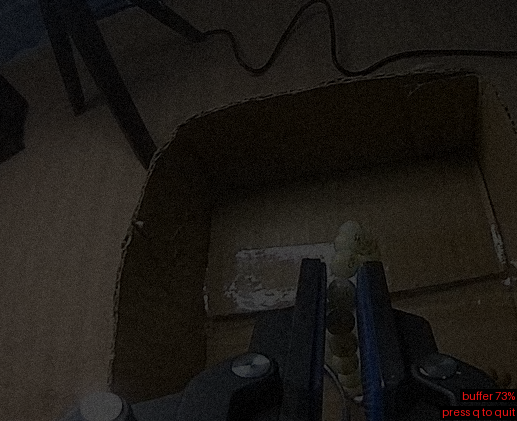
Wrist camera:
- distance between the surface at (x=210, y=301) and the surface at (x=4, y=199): 24.2 centimeters
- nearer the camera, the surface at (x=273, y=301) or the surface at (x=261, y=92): the surface at (x=273, y=301)
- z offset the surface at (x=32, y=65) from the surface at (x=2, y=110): 9.8 centimeters
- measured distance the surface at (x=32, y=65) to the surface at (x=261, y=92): 31.6 centimeters
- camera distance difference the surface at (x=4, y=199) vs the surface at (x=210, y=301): 12.7 centimeters
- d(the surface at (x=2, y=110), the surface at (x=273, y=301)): 31.7 centimeters
